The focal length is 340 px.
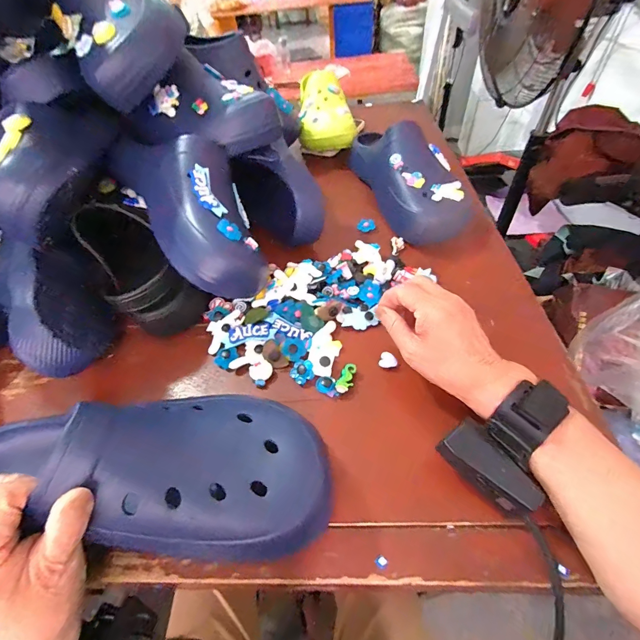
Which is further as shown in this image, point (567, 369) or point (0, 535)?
point (567, 369)

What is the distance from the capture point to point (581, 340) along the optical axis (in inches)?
25.27

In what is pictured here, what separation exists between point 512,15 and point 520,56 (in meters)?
0.09

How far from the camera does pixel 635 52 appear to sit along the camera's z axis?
1.18 meters

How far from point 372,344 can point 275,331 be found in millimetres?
105

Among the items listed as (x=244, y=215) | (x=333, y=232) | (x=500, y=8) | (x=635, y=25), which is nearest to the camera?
(x=244, y=215)

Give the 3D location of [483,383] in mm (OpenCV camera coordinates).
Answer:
(128, 50, 267)

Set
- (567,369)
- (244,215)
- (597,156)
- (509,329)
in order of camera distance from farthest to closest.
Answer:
(597,156), (244,215), (509,329), (567,369)

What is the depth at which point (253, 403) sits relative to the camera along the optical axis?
0.930 ft

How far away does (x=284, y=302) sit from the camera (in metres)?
0.39

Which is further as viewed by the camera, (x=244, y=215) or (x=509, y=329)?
(x=244, y=215)

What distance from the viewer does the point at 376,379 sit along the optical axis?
33.8cm

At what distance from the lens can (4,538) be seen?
7.55 inches

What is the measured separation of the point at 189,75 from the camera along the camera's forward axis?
0.43m

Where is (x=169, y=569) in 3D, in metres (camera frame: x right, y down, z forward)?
(-0.111, 0.184, 0.251)

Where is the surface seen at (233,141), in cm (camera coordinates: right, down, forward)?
(-10.3, -21.4, 40.9)

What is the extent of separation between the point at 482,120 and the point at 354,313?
2241 mm

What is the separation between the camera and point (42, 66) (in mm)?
393

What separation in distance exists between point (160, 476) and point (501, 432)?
244mm

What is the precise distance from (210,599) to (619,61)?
6.445 feet

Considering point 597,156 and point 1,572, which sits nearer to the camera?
point 1,572

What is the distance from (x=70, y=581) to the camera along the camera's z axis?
0.21 meters

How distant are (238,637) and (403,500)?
0.46m
